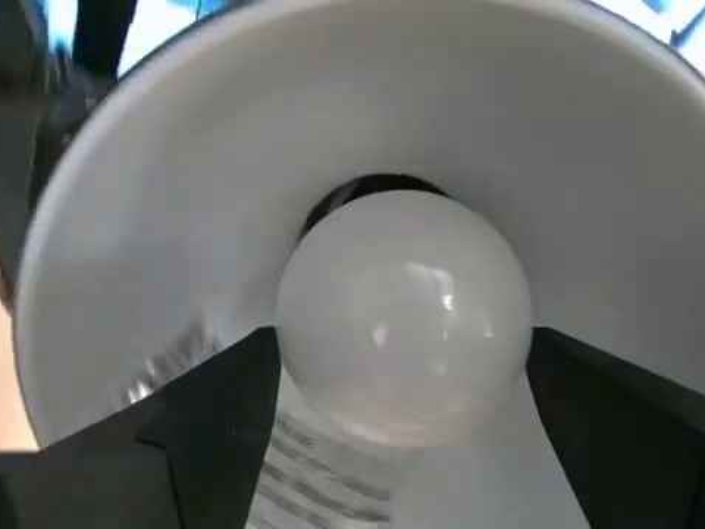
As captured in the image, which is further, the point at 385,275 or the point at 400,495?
the point at 400,495

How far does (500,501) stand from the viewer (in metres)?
0.117

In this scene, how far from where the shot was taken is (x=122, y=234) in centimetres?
9.9

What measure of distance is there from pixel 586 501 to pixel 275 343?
0.066 meters

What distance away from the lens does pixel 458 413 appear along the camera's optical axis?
0.096 metres

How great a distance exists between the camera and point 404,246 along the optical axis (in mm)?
96

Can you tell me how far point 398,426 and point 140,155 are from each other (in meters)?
0.074

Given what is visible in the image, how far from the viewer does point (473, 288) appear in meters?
0.094

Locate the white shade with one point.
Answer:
(178, 175)

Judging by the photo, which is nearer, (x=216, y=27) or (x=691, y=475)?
(x=691, y=475)

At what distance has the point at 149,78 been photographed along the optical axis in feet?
0.272

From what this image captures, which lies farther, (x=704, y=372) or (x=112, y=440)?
(x=704, y=372)

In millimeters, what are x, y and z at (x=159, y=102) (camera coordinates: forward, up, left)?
(87, 29, 35)

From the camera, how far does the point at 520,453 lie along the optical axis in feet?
0.384

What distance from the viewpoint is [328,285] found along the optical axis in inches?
3.85

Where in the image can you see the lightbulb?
(401, 319)

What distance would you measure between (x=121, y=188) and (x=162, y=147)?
0.037 feet

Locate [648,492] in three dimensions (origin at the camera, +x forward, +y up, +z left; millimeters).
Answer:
(67, -33, -43)

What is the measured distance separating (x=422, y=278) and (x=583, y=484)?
47 millimetres
